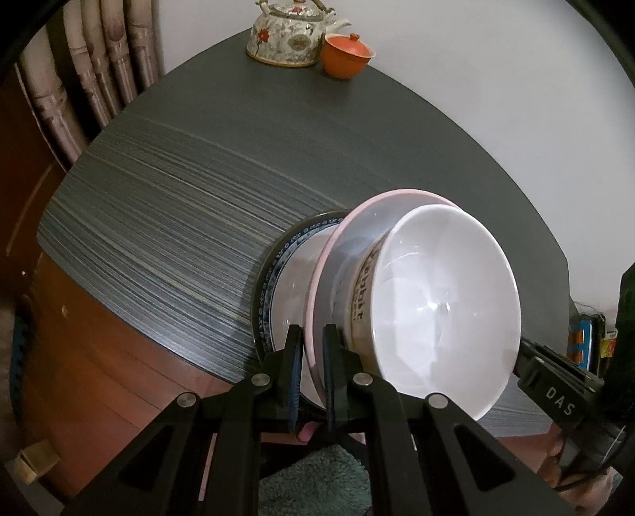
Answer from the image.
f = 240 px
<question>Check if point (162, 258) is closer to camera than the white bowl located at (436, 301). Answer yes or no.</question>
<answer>No.</answer>
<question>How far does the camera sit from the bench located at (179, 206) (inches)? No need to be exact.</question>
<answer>8 inches.</answer>
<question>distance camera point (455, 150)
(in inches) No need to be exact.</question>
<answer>14 inches.</answer>
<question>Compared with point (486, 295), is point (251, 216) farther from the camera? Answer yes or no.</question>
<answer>Yes.</answer>
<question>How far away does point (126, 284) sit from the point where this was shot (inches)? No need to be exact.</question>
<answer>7 inches.</answer>
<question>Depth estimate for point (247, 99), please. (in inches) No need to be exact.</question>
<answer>10 inches.</answer>
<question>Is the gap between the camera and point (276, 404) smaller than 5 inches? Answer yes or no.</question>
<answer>Yes.</answer>
